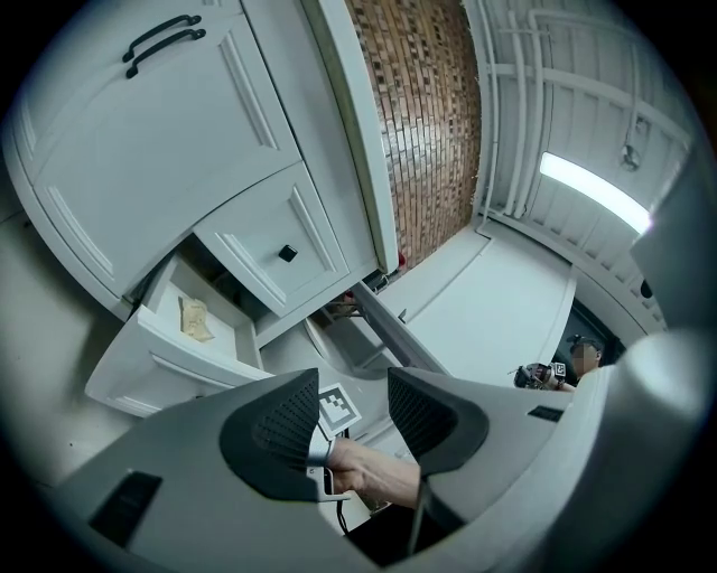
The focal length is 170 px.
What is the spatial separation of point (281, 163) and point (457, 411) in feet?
1.134

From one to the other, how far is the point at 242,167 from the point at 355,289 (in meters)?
0.655

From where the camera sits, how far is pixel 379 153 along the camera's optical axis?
0.892 feet

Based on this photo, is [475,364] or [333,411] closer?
[333,411]

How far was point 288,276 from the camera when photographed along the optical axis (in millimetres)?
368

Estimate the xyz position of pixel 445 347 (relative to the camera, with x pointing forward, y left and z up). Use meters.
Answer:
(1.273, -0.749, -0.527)

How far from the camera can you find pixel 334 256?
1.319ft

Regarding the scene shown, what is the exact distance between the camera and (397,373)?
0.088m

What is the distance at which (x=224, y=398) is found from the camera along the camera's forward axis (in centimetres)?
4.9

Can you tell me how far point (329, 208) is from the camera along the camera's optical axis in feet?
1.077

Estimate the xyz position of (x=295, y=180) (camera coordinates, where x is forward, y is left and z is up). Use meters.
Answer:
(0.258, 0.106, 0.183)

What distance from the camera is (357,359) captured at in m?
1.237

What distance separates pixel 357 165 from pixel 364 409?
2.643ft

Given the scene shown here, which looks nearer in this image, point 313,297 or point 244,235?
point 244,235

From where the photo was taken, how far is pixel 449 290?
1563mm

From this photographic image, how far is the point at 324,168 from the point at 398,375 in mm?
335

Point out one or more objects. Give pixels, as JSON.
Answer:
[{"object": "drawer", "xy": [147, 368]}]
